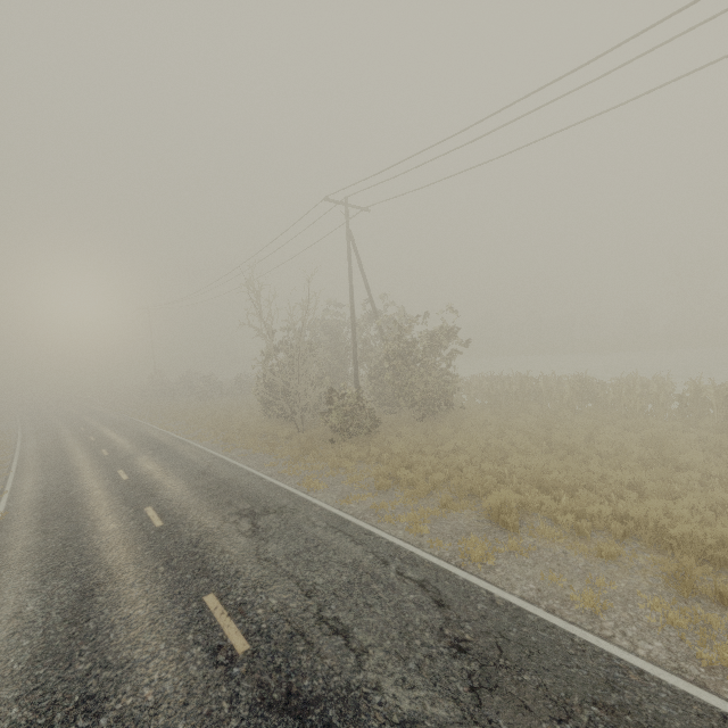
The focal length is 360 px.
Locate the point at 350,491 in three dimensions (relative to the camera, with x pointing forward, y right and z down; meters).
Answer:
(11.35, -0.41, 3.99)

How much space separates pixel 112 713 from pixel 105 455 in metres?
17.1

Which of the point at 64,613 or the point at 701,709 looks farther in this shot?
the point at 64,613

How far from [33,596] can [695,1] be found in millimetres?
18187

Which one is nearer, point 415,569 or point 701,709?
point 701,709

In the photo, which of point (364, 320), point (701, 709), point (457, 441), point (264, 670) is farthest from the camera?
point (364, 320)

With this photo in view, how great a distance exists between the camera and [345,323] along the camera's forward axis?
26.1 m

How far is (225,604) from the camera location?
6453 mm

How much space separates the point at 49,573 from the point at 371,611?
7.60 m

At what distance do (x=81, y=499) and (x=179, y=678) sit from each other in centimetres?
1046

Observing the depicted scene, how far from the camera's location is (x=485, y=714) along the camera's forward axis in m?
4.16

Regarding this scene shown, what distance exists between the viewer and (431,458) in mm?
12500

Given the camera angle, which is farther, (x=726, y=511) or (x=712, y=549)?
(x=726, y=511)

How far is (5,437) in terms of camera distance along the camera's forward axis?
2961cm

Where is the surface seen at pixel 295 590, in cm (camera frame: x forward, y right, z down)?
(662, -125, 413)

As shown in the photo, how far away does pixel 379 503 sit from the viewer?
10352mm

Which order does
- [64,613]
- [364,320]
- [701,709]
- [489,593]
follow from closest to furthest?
[701,709]
[489,593]
[64,613]
[364,320]

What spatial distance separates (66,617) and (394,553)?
6192 millimetres

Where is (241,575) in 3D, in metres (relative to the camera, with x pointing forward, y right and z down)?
(7.27, -2.44, 4.22)

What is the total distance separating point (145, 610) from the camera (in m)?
6.57

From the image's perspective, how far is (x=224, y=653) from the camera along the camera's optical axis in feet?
17.7

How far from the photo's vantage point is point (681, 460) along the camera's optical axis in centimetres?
1027
